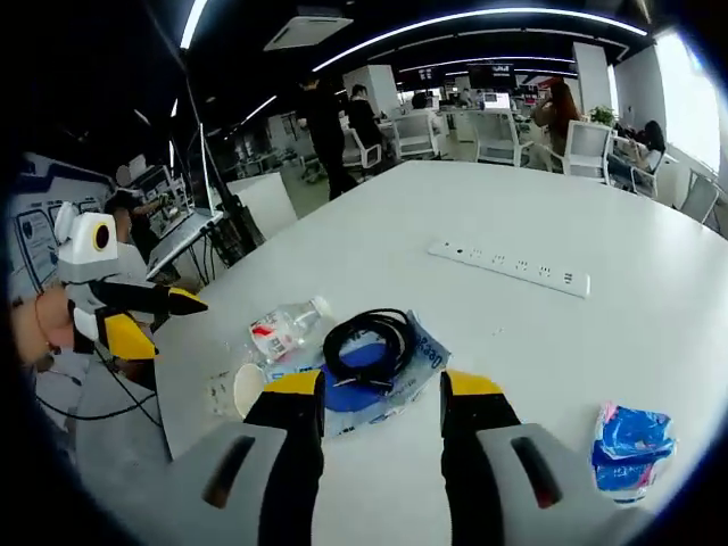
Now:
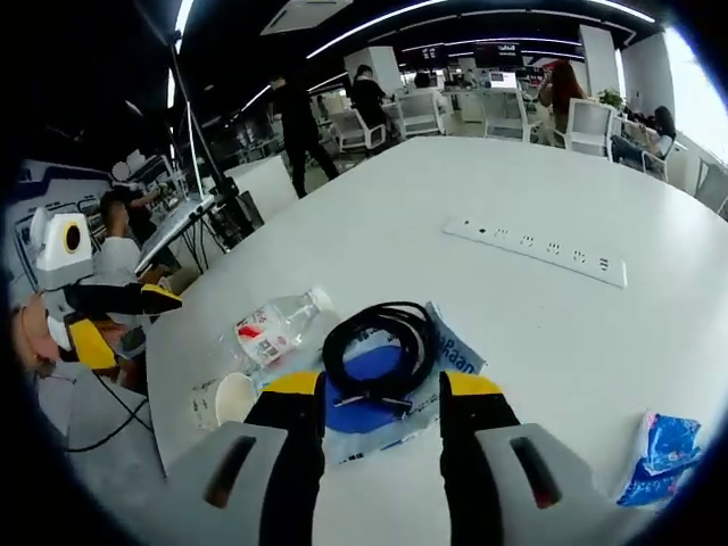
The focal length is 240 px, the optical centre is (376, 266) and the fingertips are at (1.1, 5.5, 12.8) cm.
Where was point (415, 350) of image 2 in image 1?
[397, 346]
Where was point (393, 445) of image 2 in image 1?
[378, 418]
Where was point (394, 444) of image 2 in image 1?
[379, 417]
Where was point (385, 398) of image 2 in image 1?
[372, 381]
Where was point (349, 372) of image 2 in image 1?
[344, 362]
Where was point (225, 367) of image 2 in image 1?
[239, 361]
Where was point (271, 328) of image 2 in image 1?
[280, 328]
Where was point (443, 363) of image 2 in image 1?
[419, 356]
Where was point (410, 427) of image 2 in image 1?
[391, 404]
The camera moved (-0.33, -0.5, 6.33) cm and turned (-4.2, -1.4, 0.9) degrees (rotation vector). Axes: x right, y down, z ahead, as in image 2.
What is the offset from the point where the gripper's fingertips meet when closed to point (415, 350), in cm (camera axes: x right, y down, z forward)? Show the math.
Same point in image 1: (397, 346)
Lens distortion: small
With the camera's turn undone = (397, 346) rotated by (4.2, 1.4, -0.9) degrees = (404, 327)
Shift in y = 327 − 350 = -23 px
Pixels from centre = 327 − 266 = 61 px
Depth = (focal length × move down − pixels from centre × move ahead) / shift = (240 × (-0.5) − 61 × 6.33) / (-23) = (-120 − 386.13) / (-23) = -506.13 / (-23) = 22.0 cm
Right of the camera ≈ 3.8 cm
Down from the camera ≈ 8.2 cm
From the fingertips = (right, down, depth) − fingertips = (3.8, 8.2, 22.0) − (1.1, 5.5, 12.8) = (2.7, 2.7, 9.2) cm
Would closing now pinch that exact spot? no
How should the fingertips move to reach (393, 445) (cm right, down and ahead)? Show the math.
Same point in image 1: (378, 418)
Lens distortion: too large to triangulate
Depth ≈ 15.2 cm
Right of the camera ≈ 1.3 cm
Down from the camera ≈ 14.3 cm
From the fingertips = (right, down, depth) − fingertips = (1.3, 14.3, 15.2) − (1.1, 5.5, 12.8) = (0.2, 8.8, 2.4) cm
Would closing now pinch that exact spot? no
